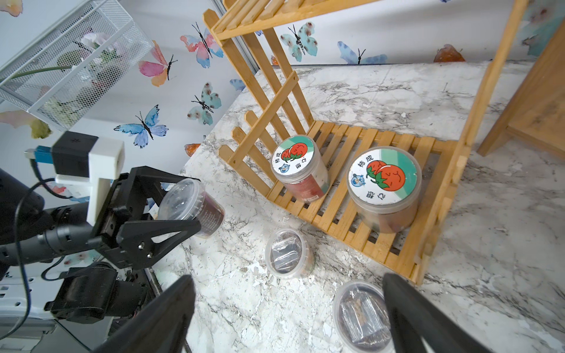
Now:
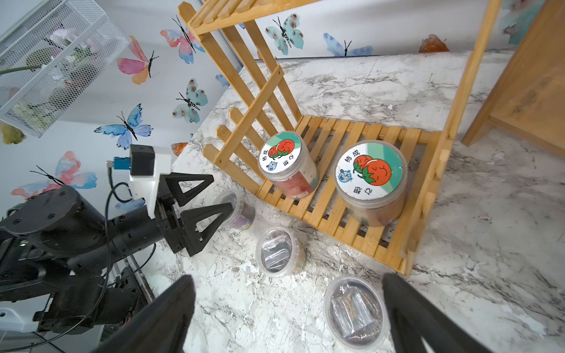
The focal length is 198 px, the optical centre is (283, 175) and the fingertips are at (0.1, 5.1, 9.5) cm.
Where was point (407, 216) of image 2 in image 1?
[420, 223]
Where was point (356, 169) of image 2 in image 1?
[370, 174]
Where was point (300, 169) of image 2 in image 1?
[312, 173]
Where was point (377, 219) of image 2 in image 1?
[389, 226]
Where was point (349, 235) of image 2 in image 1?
[359, 241]
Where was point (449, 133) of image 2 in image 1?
[466, 141]
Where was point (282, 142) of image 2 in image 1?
[295, 145]
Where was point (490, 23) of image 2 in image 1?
[510, 36]
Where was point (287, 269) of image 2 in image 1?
[296, 271]
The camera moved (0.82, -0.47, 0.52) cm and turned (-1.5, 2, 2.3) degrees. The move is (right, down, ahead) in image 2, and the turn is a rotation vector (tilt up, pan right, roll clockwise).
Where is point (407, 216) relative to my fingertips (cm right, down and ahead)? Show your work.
Match in image 1: (420, 223)
Lens distortion: small
Without the rotation = (420, 223) rotated by (1.5, -2, -2.3) degrees = (411, 211)
Parallax in y = 211 - 216 = -5 px, too small to triangulate
Depth by eye ≈ 27.9 cm
Right of the camera ≈ 17.4 cm
Down from the camera ≈ 5.4 cm
Offset = (right, down, depth) - fingertips = (17.4, 5.4, 27.9) - (0.1, 5.1, 9.5) = (17.3, 0.3, 18.4) cm
Between the fingers? no
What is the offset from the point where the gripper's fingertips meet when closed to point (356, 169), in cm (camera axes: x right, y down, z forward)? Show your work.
Match in image 1: (370, 174)
Lens distortion: small
Without the rotation = (370, 174) rotated by (1.5, -2, -2.3) degrees = (362, 166)
Parallax in x = 362 - 356 = 6 px, too small to triangulate
Depth by eye ≈ 25.0 cm
Right of the camera = (x - centre x) · depth / focal length = (356 - 283) · 25.0 / 198 = 9.2 cm
Down from the camera = (y - centre y) · depth / focal length = (169 - 175) · 25.0 / 198 = -0.8 cm
Offset = (right, down, depth) - fingertips = (9.2, -0.8, 25.0) - (0.1, 5.1, 9.5) = (9.1, -5.9, 15.5) cm
Between the fingers? no
